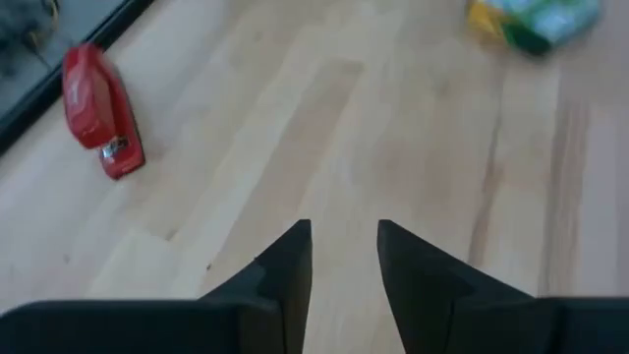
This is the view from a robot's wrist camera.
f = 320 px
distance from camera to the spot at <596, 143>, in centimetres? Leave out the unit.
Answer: 26.5
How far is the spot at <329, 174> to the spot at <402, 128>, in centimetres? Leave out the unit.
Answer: 8.3
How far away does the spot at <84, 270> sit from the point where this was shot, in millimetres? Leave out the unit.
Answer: 277
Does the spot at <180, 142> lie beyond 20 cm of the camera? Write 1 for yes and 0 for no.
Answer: 1
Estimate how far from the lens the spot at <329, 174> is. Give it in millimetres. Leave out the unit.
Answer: 288
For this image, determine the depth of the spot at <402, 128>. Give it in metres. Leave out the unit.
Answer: 0.301
